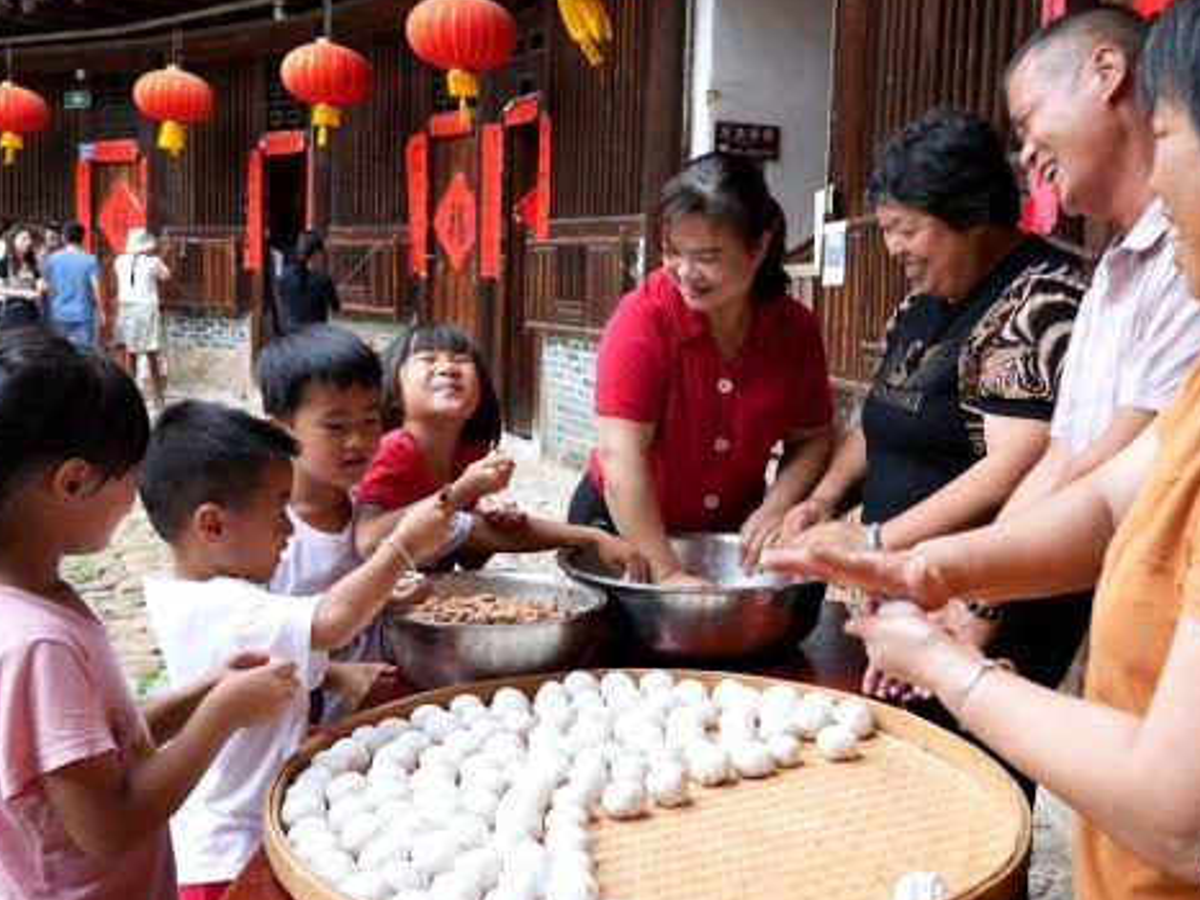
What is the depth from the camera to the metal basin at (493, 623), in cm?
188.2
